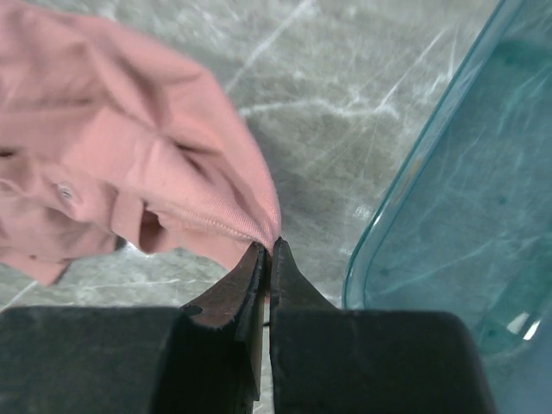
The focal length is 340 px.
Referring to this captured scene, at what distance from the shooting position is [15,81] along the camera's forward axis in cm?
21.3

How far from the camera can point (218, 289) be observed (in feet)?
0.296

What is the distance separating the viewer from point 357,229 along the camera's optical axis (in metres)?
0.330

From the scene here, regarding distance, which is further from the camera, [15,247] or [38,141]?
[15,247]

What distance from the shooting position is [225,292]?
0.088 m

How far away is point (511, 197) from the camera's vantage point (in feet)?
1.088

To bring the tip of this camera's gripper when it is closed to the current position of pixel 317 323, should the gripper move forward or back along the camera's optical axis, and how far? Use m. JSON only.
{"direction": "back", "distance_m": 0.116}

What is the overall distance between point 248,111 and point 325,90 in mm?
75

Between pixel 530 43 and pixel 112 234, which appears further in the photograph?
pixel 530 43

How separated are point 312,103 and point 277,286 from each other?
0.261 metres

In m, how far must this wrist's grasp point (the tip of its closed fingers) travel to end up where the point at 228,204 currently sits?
0.028

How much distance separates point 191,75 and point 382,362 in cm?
19.9

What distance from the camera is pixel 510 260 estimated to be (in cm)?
33.5

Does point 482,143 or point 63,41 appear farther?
point 482,143

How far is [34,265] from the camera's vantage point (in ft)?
1.058

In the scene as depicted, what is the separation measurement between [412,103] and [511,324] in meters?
0.243

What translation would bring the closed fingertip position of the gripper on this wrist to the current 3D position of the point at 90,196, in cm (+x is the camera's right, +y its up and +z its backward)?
(-12.1, 2.4, -7.3)

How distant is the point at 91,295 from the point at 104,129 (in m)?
0.197

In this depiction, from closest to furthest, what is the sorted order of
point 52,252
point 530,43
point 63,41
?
point 63,41 → point 52,252 → point 530,43

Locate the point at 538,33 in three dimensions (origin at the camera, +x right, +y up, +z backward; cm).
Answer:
(24.6, 16.5, -32.3)

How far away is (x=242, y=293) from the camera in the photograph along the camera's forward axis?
0.284 feet

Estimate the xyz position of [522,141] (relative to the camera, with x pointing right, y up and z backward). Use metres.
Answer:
(0.234, 0.063, -0.329)

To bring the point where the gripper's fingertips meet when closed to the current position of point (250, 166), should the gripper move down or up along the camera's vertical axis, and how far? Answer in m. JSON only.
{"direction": "up", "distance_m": 0.038}

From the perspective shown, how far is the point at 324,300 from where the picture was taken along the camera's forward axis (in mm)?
81

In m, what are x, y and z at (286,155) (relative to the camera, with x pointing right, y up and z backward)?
(0.004, 0.047, -0.324)

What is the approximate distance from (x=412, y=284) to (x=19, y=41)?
14.29 inches

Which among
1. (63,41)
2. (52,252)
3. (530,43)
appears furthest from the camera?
(530,43)
